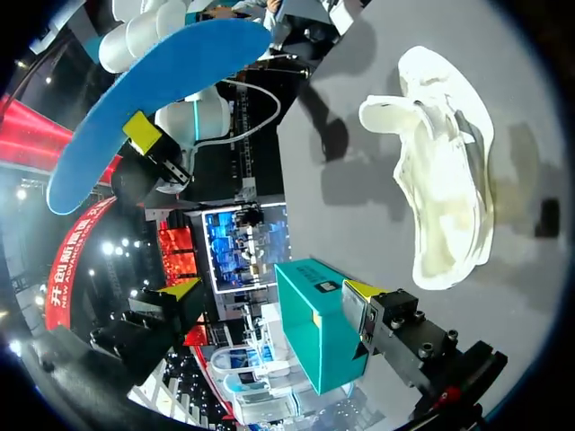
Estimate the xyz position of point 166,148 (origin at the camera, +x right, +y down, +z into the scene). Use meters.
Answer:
(-0.145, -0.084, 0.199)

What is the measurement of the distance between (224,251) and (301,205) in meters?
5.548

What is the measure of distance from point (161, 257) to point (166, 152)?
625.1 centimetres

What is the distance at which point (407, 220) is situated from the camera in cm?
26.8

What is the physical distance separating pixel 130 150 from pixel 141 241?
20.012ft

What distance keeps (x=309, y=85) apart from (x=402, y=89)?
0.385 meters

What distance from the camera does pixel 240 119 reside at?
2320 millimetres

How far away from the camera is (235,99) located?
227.7cm

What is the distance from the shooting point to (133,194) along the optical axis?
182 millimetres

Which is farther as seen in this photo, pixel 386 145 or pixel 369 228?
pixel 369 228

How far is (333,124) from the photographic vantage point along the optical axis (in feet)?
1.441

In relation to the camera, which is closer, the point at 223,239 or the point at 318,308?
the point at 318,308

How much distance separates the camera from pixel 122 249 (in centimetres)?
371.3

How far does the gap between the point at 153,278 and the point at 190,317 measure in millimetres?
6292

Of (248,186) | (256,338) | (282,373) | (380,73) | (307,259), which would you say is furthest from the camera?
(256,338)

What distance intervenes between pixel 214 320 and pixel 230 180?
4.986 m

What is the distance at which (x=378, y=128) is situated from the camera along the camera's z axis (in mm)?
135

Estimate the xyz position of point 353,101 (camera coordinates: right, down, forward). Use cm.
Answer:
(15.9, -24.9, 34.4)

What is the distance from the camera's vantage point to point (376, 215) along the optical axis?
1.130 feet

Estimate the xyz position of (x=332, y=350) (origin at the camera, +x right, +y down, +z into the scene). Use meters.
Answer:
(0.111, 0.292, 0.322)

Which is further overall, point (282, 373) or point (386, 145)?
point (282, 373)

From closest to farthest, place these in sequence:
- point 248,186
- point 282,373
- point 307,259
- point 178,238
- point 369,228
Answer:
1. point 369,228
2. point 307,259
3. point 248,186
4. point 282,373
5. point 178,238

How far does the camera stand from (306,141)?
61.3cm
